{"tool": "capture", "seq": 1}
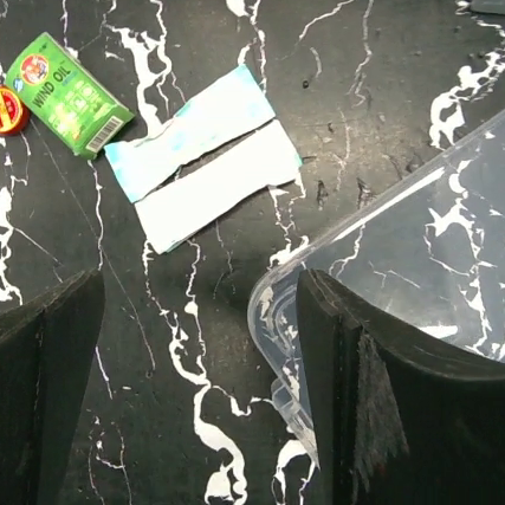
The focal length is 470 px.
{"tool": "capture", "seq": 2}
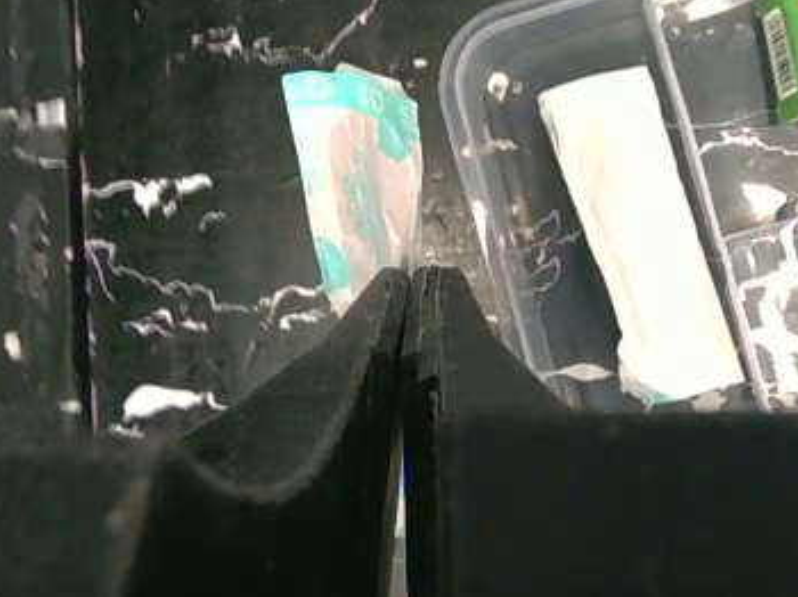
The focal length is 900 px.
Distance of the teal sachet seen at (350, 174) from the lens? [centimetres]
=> 14.7
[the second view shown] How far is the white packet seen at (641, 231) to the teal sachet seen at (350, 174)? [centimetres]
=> 10.9
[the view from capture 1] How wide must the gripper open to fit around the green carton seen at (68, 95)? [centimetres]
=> 3.4
